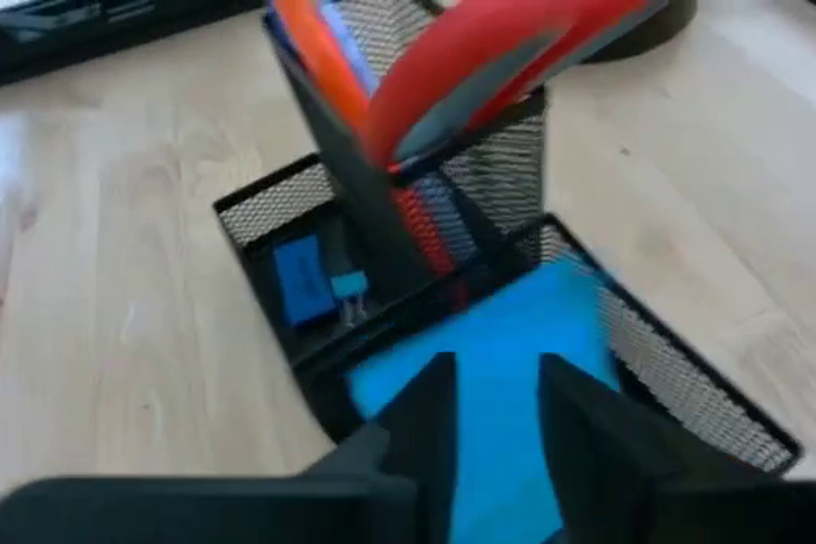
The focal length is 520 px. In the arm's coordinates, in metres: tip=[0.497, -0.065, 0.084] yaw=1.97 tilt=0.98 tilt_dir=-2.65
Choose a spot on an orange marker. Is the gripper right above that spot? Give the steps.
Orange marker: pixel (315, 36)
Going straight down, the gripper lands at: (505, 450)
Gap right in the picture ≈ -0.047 m
Gap up in the picture ≈ 0.101 m
Picture right, in the arm's axes = (cos(yaw), sin(yaw)) = (cos(1.97), sin(1.97)) = (-0.389, 0.921)
Picture up, in the arm's axes = (-sin(yaw), cos(yaw)) = (-0.921, -0.389)
Move = gap right · picture right + gap up · picture up = -0.047 · (-0.389, 0.921) + 0.101 · (-0.921, -0.389) = (-0.075, -0.083) m
Goal = tip + move = (0.497, -0.065) + (-0.075, -0.083) = (0.422, -0.148) m
Distance to move = √((-0.075)² + (-0.083)²) = 0.112 m
Lined up (within 0.02 m)? 0.112 ≥ 0.02, so no
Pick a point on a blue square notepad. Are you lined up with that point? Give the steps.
Blue square notepad: pixel (481, 378)
Going straight down, the gripper lands at: (505, 450)
Gap right in the picture ≈ -0.006 m
Gap up in the picture ≈ 0.022 m
Picture right, in the arm's axes = (cos(yaw), sin(yaw)) = (cos(1.97), sin(1.97)) = (-0.389, 0.921)
Picture up, in the arm's axes = (-sin(yaw), cos(yaw)) = (-0.921, -0.389)
Move = gap right · picture right + gap up · picture up = -0.006 · (-0.389, 0.921) + 0.022 · (-0.921, -0.389) = (-0.018, -0.014) m
Goal = tip + move = (0.497, -0.065) + (-0.018, -0.014) = (0.479, -0.079) m
Distance to move = √((-0.018)² + (-0.014)²) = 0.023 m
Lined up (within 0.02 m)? 0.023 ≥ 0.02, so no
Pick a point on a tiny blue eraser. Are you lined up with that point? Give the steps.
Tiny blue eraser: pixel (301, 279)
Going straight down, the gripper lands at: (505, 450)
Gap right in the picture ≈ -0.087 m
Gap up in the picture ≈ 0.089 m
Picture right, in the arm's axes = (cos(yaw), sin(yaw)) = (cos(1.97), sin(1.97)) = (-0.389, 0.921)
Picture up, in the arm's axes = (-sin(yaw), cos(yaw)) = (-0.921, -0.389)
Move = gap right · picture right + gap up · picture up = -0.087 · (-0.389, 0.921) + 0.089 · (-0.921, -0.389) = (-0.048, -0.115) m
Goal = tip + move = (0.497, -0.065) + (-0.048, -0.115) = (0.449, -0.180) m
Distance to move = √((-0.048)² + (-0.115)²) = 0.125 m
Lined up (within 0.02 m)? 0.125 ≥ 0.02, so no
